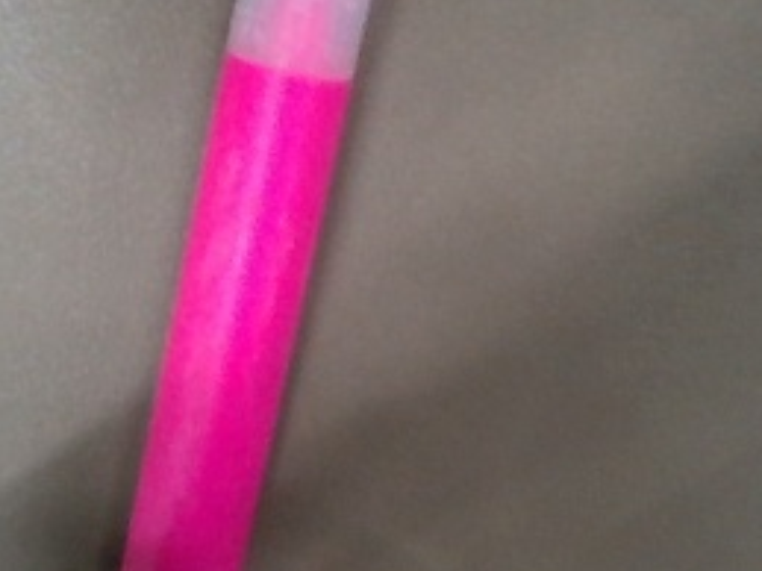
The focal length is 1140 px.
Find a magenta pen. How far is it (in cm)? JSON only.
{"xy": [239, 351], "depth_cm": 14.0}
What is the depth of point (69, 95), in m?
0.142
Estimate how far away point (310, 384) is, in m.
0.152
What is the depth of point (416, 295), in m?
0.149
